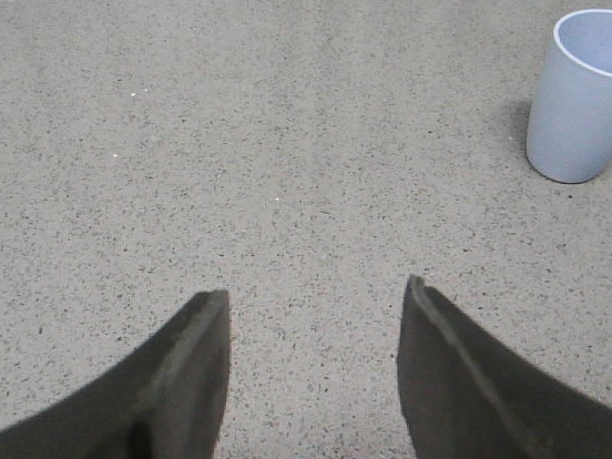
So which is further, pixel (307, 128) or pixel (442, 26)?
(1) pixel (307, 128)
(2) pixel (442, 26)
(2) pixel (442, 26)

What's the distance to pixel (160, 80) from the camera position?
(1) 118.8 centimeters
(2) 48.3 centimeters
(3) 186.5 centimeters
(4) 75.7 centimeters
(2) 48.3 centimeters

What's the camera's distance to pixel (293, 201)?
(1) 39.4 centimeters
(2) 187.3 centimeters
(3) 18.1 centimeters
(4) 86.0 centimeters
(1) 39.4 centimeters

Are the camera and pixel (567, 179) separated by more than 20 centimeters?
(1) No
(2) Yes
(2) Yes

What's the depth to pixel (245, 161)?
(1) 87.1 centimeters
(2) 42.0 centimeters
(2) 42.0 centimeters

